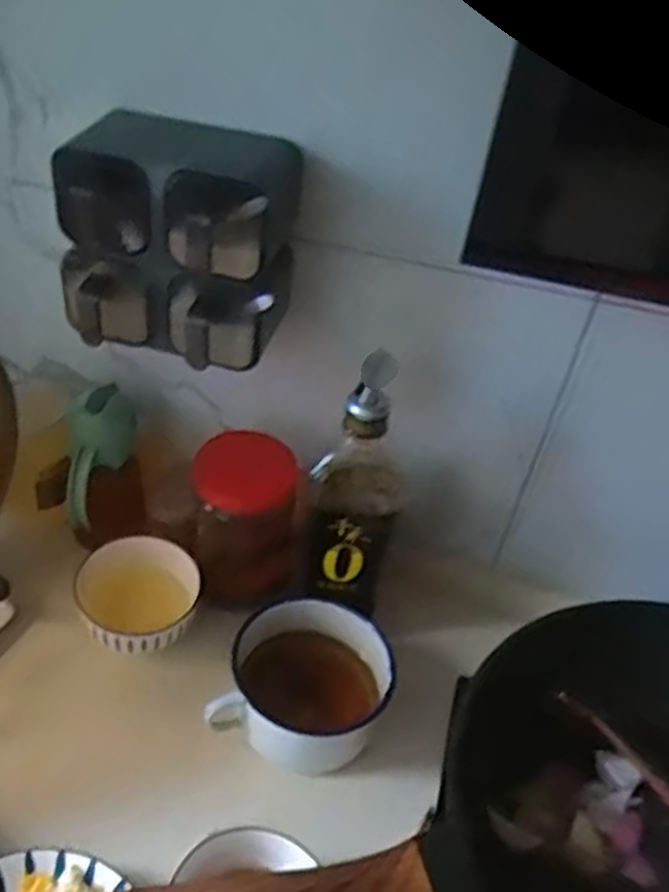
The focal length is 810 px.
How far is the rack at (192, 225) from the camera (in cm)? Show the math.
Opposite edges: (192, 121), (194, 369)
Physical size ~ 19.0 cm
Size in the image = sqrt((194 - 192)**2 + (369 - 121)**2) = 248 px
Depth = focal length * physical size / size in the image = 810 * 19.0 / 248 = 62.1 cm
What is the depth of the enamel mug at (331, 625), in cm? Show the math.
Opposite edges: (344, 606), (267, 760)
Physical size ~ 14.8 cm
Size in the image = sqrt((344 - 267)**2 + (760 - 606)**2) = 172 px
Depth = focal length * physical size / size in the image = 810 * 14.8 / 172 = 69.7 cm
